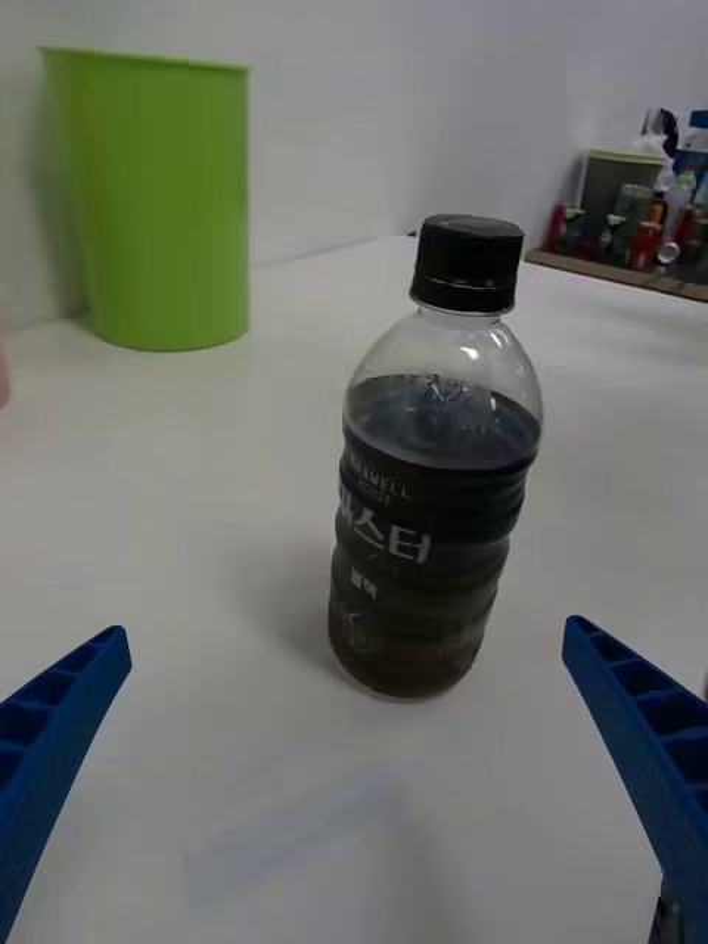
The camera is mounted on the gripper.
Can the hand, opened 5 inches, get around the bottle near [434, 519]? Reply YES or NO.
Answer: YES.
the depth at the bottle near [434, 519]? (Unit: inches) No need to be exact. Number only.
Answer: 7
